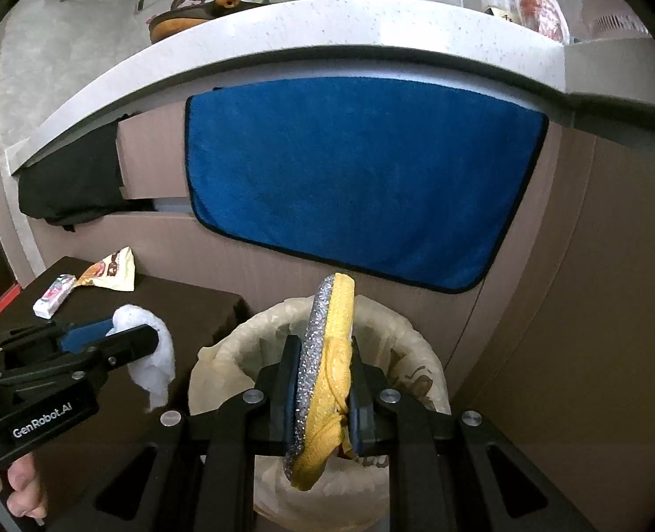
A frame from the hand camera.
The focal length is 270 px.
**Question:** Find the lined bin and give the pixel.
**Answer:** (233,354)

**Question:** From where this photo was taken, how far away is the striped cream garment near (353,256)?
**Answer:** Not found

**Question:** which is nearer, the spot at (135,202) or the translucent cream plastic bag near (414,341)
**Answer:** The translucent cream plastic bag near (414,341)

